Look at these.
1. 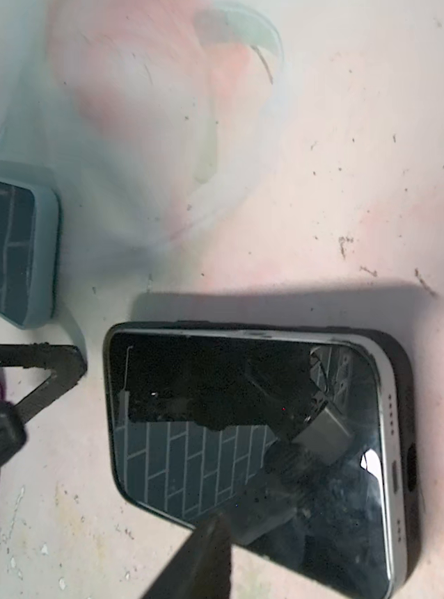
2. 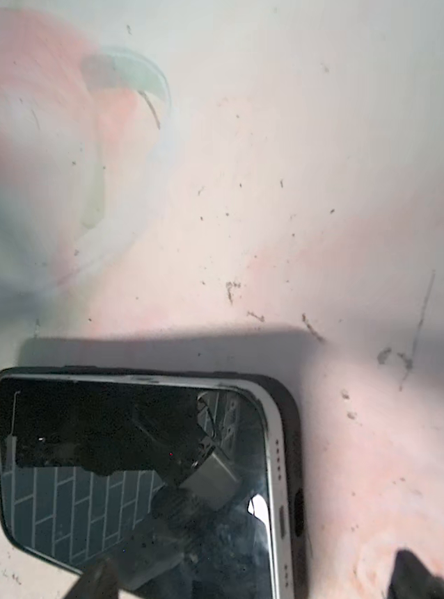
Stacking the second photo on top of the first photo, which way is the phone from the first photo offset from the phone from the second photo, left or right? Right.
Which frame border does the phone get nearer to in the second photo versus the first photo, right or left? Left.
